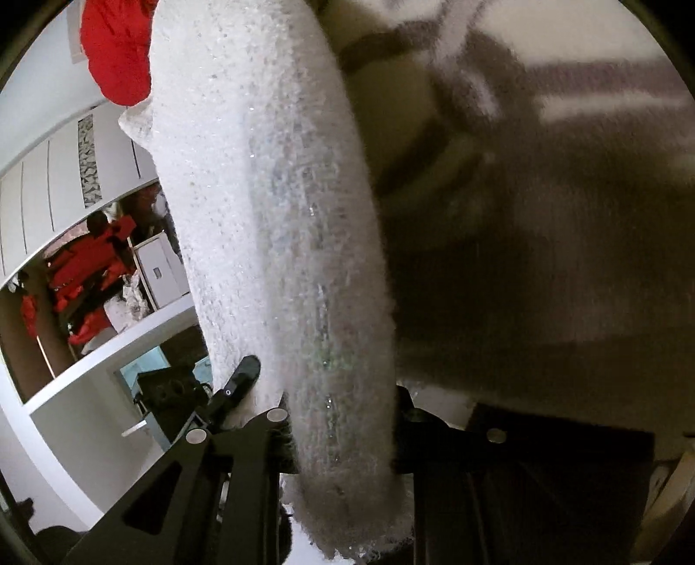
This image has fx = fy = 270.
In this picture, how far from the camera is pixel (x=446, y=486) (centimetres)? Around 5.4 centimetres.
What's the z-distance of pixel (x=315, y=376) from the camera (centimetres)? The depth is 7.1 centimetres.
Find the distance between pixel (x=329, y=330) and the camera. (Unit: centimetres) Roughly 7.0 centimetres from the viewpoint.
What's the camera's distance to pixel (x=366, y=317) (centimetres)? Estimated at 7.0 centimetres.
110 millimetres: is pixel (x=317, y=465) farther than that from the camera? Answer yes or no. no
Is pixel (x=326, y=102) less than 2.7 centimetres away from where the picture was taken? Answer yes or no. no
